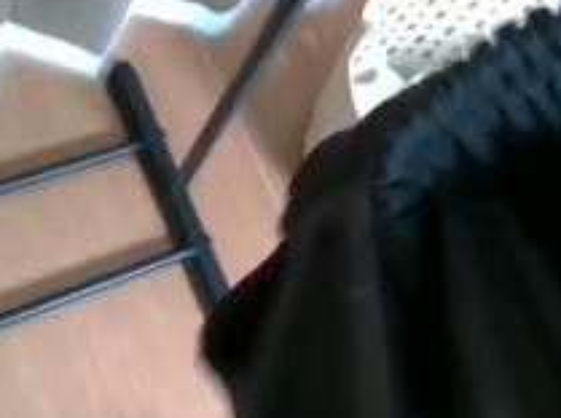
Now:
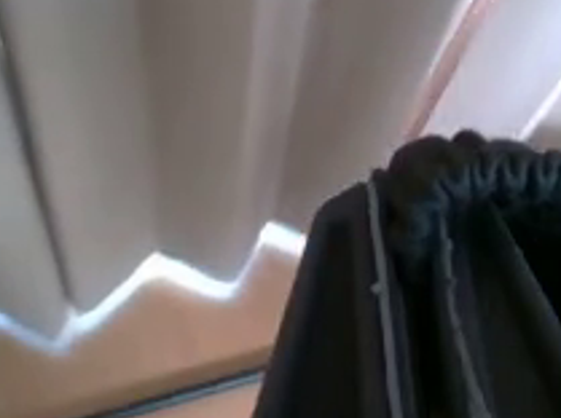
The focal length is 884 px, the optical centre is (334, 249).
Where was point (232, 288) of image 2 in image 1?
out of view
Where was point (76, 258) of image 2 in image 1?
out of view
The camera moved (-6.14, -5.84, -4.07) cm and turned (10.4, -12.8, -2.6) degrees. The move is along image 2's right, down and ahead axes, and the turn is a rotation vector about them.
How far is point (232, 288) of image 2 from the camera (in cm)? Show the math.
In image 1: out of view, so can't triangulate
Depth ≈ 134.7 cm
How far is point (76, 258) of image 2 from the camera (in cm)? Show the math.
In image 1: out of view, so can't triangulate
Depth ≈ 107.9 cm
